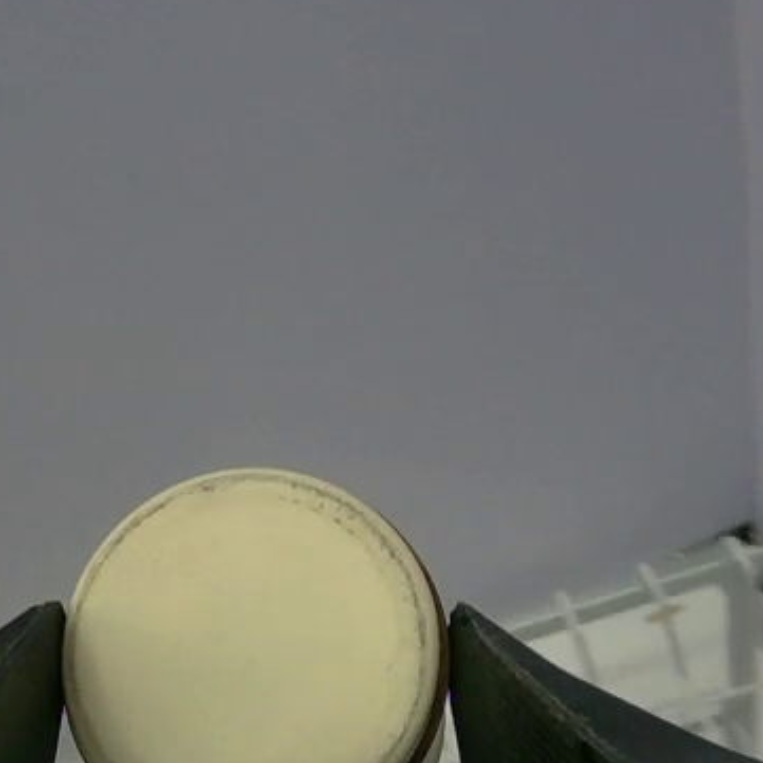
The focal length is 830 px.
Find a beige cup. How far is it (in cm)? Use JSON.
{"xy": [256, 660], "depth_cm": 13.2}
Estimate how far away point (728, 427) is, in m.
0.59
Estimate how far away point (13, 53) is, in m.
0.39
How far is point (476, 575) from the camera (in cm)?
67.1
